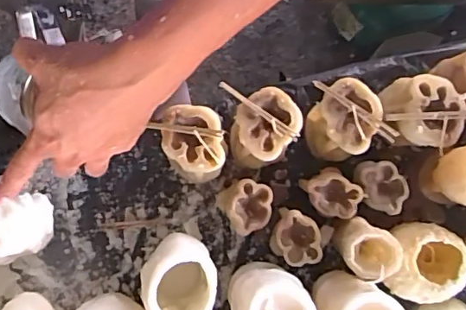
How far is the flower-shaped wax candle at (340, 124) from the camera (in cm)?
53.1
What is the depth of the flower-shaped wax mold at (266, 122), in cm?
54.0
